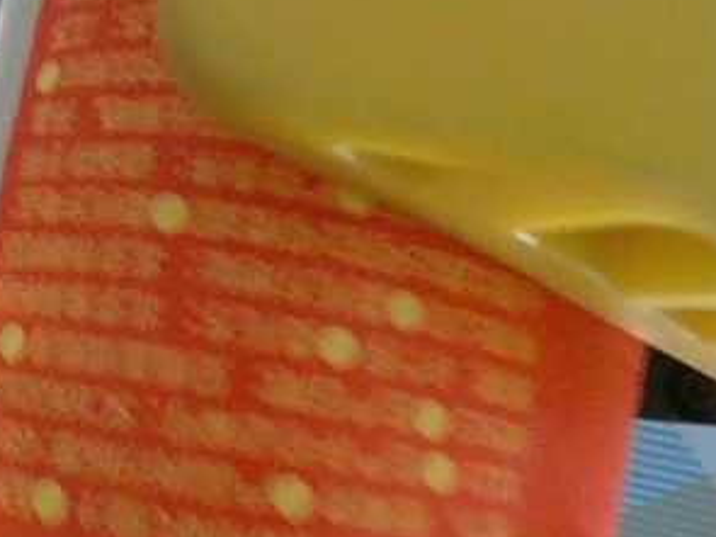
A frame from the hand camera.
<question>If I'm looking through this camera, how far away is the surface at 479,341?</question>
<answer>70 mm</answer>
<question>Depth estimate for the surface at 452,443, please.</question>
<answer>70 mm</answer>
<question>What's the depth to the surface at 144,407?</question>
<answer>66 mm</answer>
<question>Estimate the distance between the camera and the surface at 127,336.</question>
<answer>67 mm</answer>
